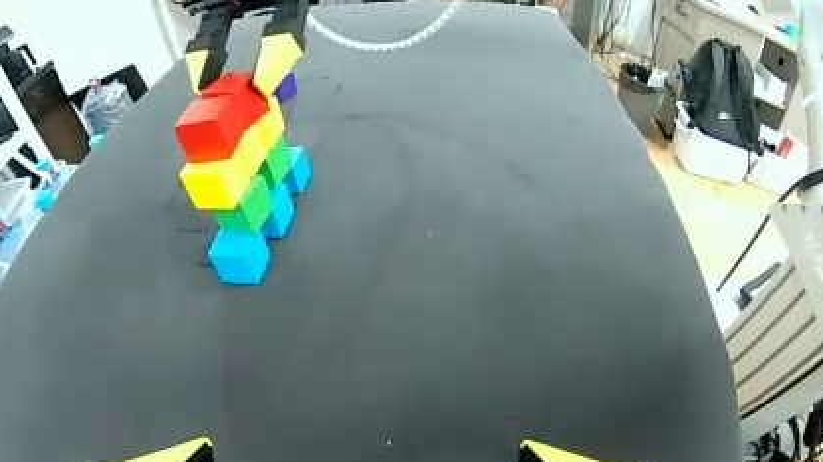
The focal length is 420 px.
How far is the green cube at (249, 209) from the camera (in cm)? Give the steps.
Physical size ≈ 3.7 cm
Edge pixels: (228, 229), (268, 193)
Size in pixels = √((268 - 228)² + (229 - 193)²) = 54 px
Distance from the camera = focal length × physical size / size in pixels = 420 × 3.7 / 54 = 28.8 cm
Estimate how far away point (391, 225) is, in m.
0.311
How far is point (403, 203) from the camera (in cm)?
32.4
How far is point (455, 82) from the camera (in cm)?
43.7
